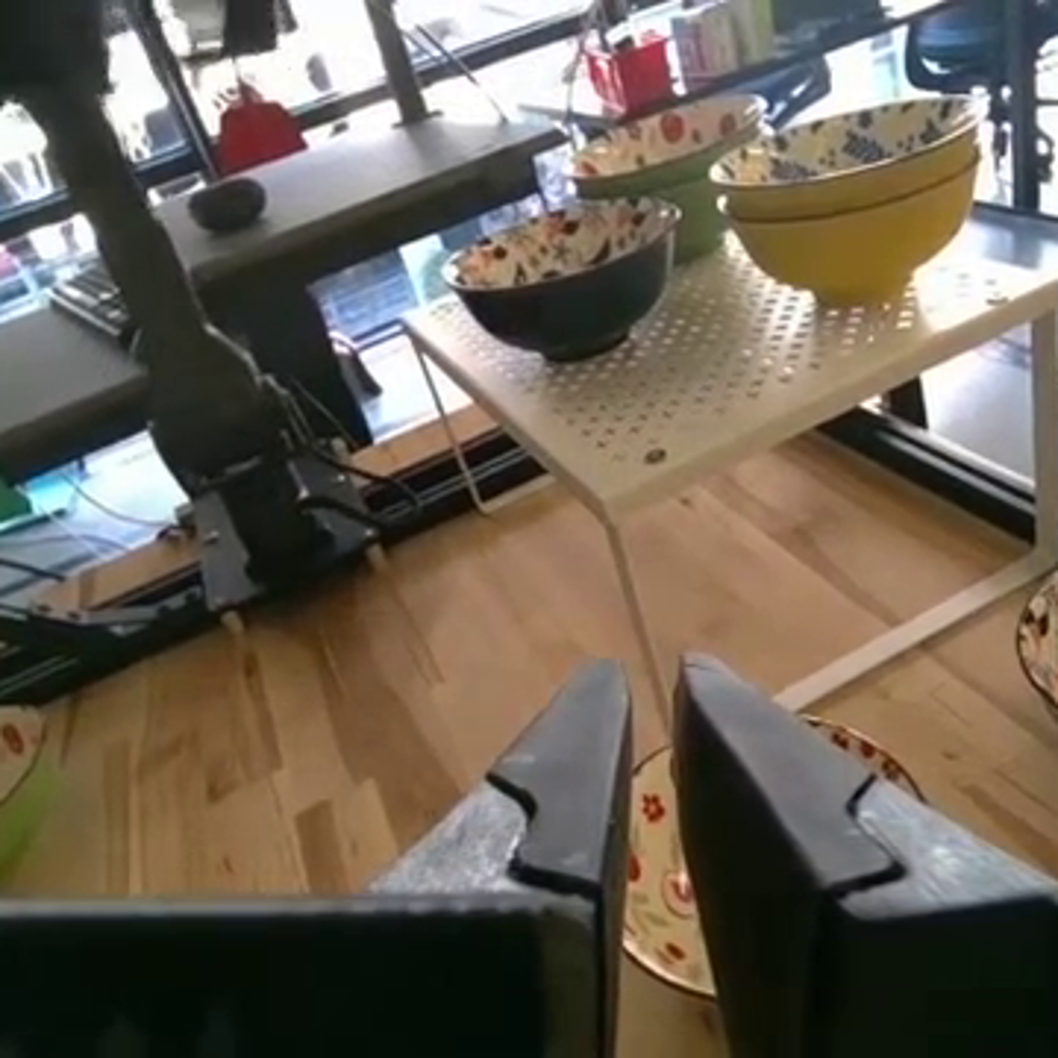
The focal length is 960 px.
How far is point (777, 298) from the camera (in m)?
0.483
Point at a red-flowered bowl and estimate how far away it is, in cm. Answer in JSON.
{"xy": [662, 941], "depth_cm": 35.6}
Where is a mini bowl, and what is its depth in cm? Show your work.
Location: (559, 280)
Edge pixels: (472, 317), (670, 251)
Size in the image = √((670 - 472)² + (317 - 251)²) = 209 px
Physical size ≈ 9.9 cm
Distance from the camera = focal length · physical size / size in the image = 960 · 9.9 / 209 = 45.5 cm
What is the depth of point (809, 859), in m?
0.063
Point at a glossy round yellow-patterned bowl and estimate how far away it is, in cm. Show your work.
Location: (847, 254)
Edge pixels: (764, 270), (961, 221)
Size in the image = √((961 - 764)² + (270 - 221)²) = 203 px
Physical size ≈ 8.5 cm
Distance from the camera = focal length · physical size / size in the image = 960 · 8.5 / 203 = 40.2 cm
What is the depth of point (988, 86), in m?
3.258
